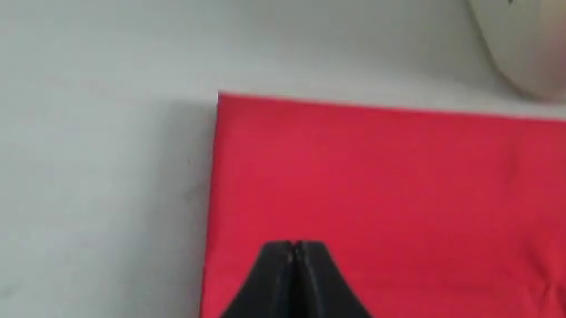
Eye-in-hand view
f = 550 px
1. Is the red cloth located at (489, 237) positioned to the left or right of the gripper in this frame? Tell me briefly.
The answer is right.
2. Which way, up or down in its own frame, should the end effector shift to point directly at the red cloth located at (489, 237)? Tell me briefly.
It's down.
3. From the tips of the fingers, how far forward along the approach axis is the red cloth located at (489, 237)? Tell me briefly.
About 0.202 m along the axis.
